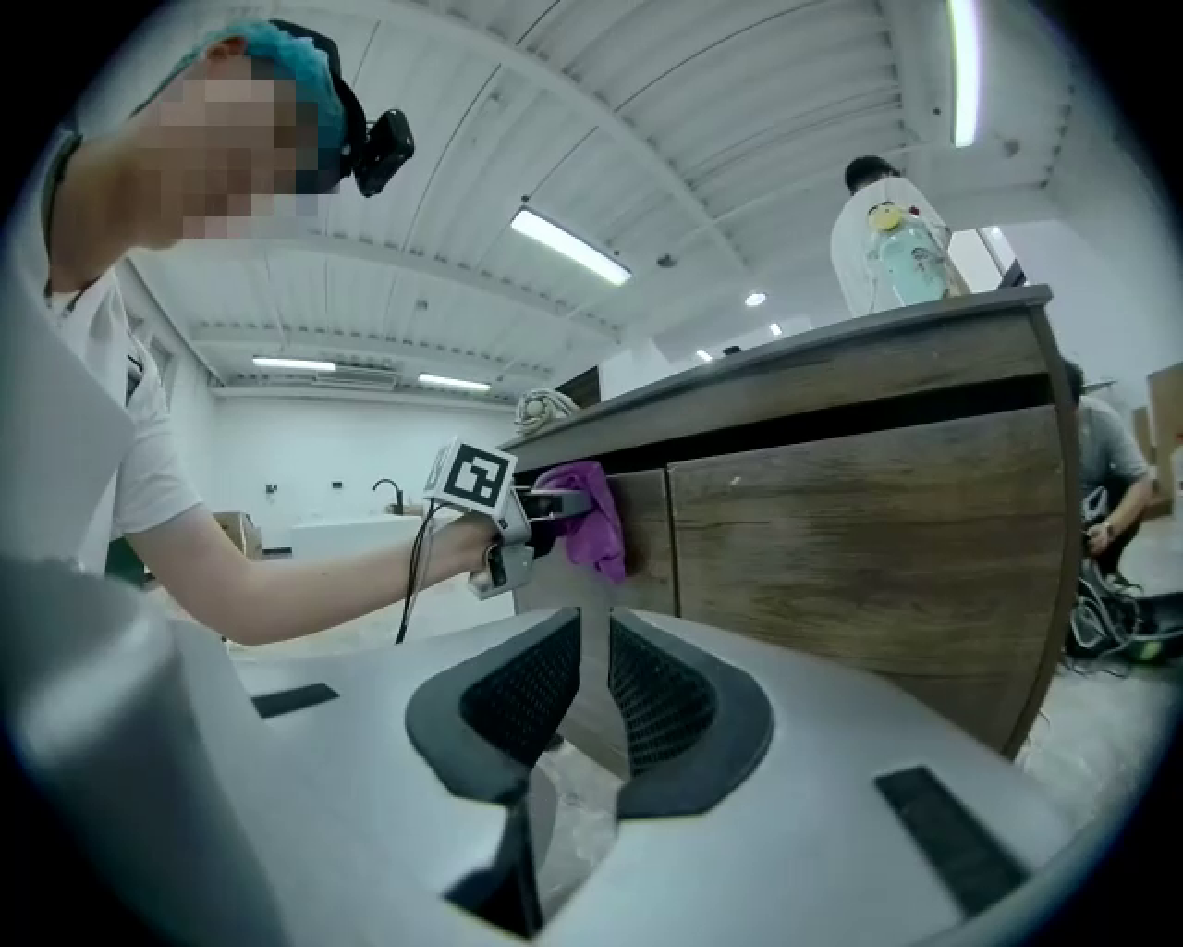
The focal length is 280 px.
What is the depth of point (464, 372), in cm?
414.4
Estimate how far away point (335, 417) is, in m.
3.582
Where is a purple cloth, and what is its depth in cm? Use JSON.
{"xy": [594, 537], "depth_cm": 34.6}
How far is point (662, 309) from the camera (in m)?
3.241
